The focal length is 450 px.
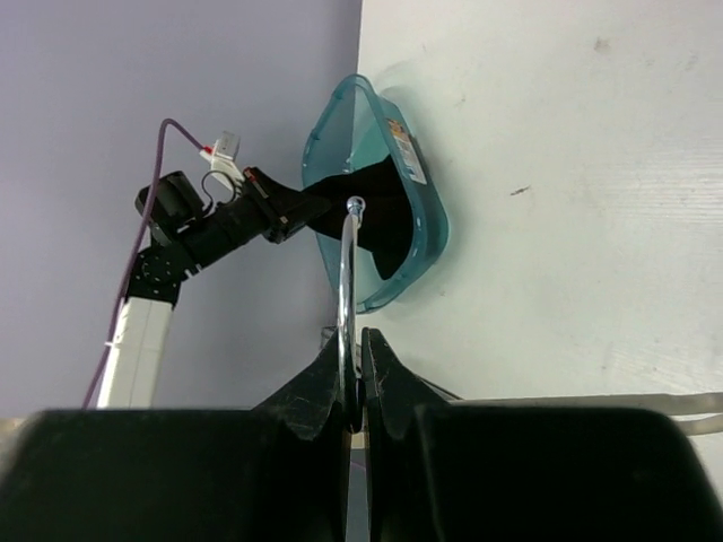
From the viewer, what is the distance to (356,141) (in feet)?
2.761

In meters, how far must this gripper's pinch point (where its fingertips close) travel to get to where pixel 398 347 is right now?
0.608

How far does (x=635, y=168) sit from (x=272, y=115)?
0.620 m

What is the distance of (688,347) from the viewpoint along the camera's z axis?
392mm

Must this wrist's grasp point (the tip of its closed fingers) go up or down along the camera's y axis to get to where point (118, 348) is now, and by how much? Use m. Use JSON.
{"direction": "down", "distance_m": 0.071}

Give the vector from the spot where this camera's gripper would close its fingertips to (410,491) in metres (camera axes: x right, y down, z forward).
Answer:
(0.008, 0.003, -0.106)

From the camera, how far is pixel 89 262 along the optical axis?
69.5cm

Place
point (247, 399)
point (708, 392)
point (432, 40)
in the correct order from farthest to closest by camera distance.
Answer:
point (247, 399) > point (432, 40) > point (708, 392)

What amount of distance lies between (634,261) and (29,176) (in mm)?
786

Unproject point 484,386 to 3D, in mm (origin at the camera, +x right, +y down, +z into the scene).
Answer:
(166, 156, 588)

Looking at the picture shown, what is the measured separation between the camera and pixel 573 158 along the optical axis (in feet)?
1.587

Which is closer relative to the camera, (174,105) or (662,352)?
(662,352)

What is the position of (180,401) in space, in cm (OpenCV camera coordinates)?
(-32.6, 24.1, 80.5)

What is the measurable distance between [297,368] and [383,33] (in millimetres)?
669

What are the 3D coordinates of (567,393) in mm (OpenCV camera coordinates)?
(231, 138, 489)

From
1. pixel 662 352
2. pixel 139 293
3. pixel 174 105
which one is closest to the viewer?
pixel 662 352

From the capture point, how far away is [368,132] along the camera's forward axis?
31.85 inches

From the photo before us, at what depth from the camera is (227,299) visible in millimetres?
828

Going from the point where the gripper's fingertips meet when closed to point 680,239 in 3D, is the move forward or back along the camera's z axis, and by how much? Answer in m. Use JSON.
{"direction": "forward", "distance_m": 0.248}

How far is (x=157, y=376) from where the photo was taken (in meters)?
0.529

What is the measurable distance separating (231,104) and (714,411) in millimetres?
789

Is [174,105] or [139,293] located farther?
[174,105]

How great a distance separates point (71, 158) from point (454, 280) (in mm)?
599

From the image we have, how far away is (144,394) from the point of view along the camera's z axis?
0.514 m

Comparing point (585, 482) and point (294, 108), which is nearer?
point (585, 482)

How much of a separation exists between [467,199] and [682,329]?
30.1cm

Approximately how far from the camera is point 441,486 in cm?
3.0
